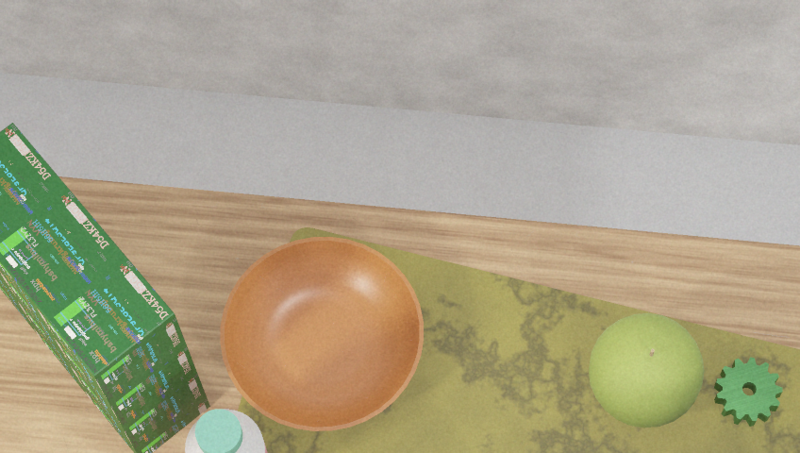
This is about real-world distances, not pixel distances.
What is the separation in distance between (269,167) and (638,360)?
857mm

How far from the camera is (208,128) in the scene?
2.205 m

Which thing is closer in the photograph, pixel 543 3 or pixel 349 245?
pixel 349 245

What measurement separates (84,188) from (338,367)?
0.784ft

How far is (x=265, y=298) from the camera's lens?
1486 millimetres

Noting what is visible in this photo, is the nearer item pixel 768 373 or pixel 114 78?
pixel 768 373

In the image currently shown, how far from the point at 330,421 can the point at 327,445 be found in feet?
0.081

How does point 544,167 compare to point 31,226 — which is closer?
point 31,226

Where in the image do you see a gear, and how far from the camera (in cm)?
[752, 381], 145.5 cm

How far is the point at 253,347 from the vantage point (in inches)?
58.05

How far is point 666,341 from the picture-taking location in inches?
55.37

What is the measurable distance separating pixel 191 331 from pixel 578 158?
0.788 meters

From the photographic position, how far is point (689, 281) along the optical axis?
1498mm

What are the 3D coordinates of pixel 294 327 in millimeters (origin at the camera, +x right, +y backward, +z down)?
(-76, -1486, 73)

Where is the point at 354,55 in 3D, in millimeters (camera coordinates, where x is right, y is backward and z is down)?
(-47, -2094, -175)

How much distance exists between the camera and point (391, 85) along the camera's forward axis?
2.154 m

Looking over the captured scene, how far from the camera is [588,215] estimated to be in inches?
85.10

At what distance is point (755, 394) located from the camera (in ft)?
4.762
